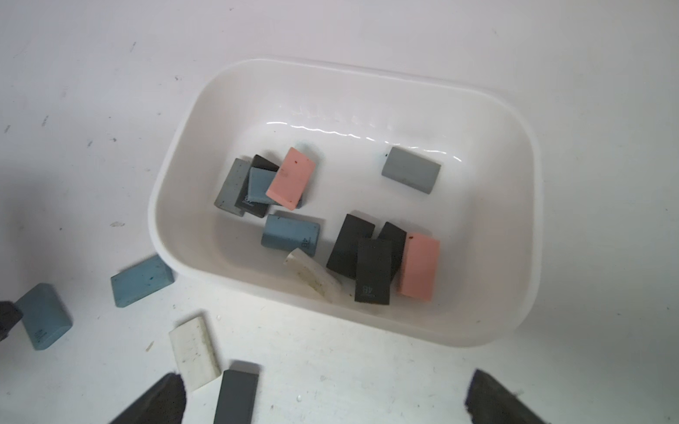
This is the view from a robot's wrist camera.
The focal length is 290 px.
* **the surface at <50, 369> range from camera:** 21.5cm
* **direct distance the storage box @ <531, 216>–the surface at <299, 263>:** 15.2cm
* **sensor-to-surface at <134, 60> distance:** 31.6cm
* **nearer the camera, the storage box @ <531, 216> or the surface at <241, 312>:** the storage box @ <531, 216>
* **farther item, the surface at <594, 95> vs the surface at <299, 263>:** the surface at <594, 95>
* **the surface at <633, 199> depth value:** 25.7cm
